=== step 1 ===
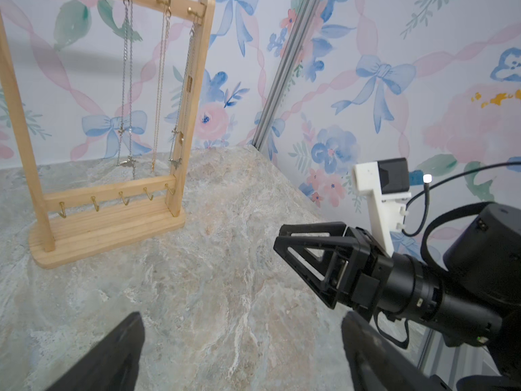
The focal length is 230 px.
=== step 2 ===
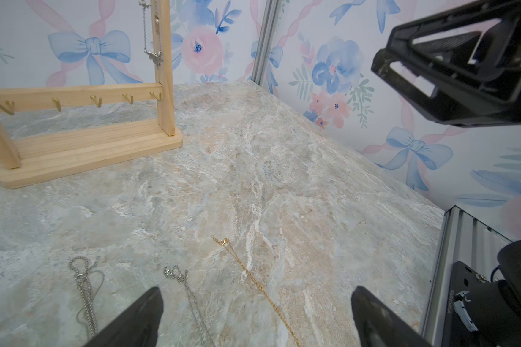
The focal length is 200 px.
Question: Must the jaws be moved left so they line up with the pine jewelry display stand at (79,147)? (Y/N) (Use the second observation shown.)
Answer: Y

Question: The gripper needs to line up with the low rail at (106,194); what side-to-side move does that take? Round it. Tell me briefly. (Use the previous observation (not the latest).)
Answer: Measured left/right from the fingertips, the low rail at (106,194) sits 22 centimetres left.

